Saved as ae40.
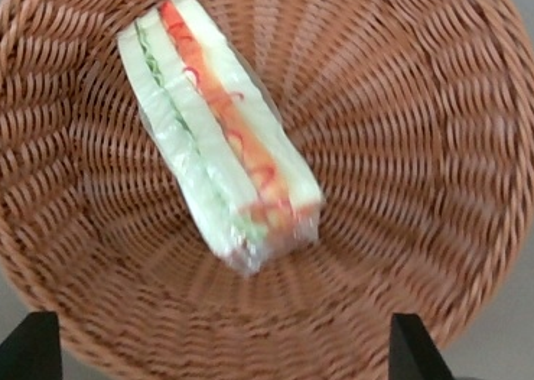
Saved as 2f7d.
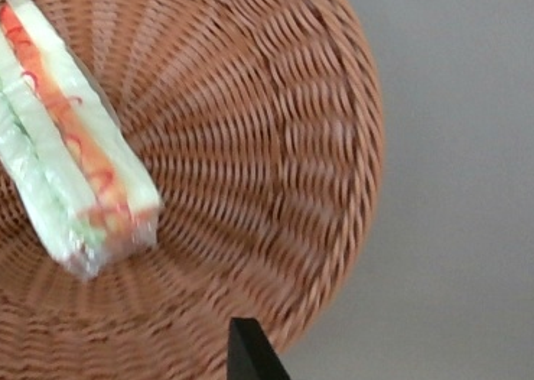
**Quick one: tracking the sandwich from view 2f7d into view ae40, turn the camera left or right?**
right

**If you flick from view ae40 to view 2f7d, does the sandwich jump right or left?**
left

